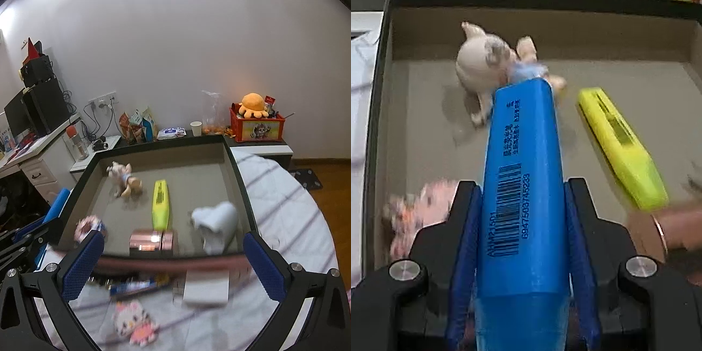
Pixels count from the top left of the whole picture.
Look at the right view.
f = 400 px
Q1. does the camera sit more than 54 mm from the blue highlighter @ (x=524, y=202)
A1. yes

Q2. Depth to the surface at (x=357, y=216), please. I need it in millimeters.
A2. 220 mm

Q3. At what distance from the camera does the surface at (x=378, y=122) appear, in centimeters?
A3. 20.8 cm

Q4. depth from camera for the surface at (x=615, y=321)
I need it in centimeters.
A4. 7.3 cm

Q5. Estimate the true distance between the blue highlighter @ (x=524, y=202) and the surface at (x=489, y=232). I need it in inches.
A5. 0.5 in

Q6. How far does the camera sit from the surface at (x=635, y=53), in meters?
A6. 0.351 m

